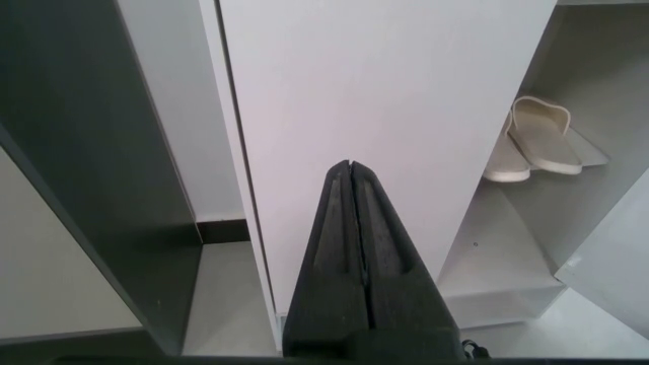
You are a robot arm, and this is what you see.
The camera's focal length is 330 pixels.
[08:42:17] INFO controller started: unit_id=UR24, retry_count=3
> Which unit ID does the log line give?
The log line gives the unit ID as UR24.
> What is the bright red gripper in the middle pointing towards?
The gripper is black, not red; it points towards a white panel.
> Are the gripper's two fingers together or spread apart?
The gripper's two fingers are closed together.
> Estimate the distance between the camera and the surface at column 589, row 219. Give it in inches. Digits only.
17.7
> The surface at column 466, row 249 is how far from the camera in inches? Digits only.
21.8
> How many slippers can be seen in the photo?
Two slippers can be seen.
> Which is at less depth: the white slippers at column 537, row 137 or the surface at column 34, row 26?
surface at column 34, row 26
